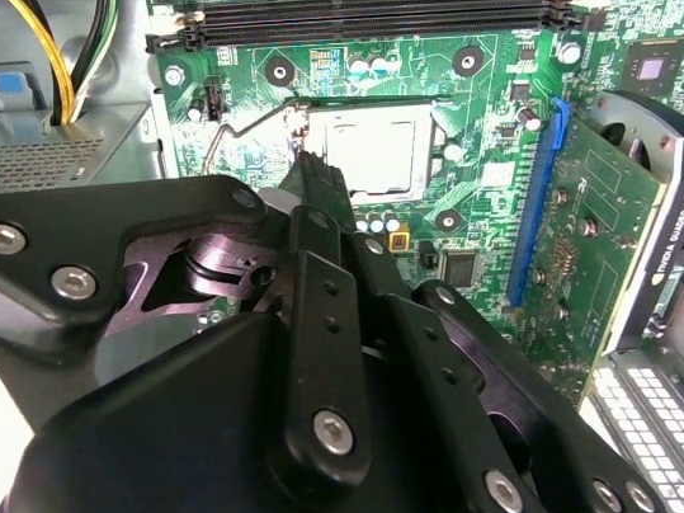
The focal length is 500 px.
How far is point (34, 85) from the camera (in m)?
0.225
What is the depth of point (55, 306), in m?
0.067
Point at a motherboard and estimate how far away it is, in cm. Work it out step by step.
Pixel: (434, 53)
Endpoints: (174, 159), (645, 159)
Apparent size = 645 - 174 = 471 px
Real size: about 18.0 cm
Distance from the camera = focal length * real size / apparent size = 500 * 18.0 / 471 = 19.1 cm
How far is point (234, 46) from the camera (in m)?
0.202
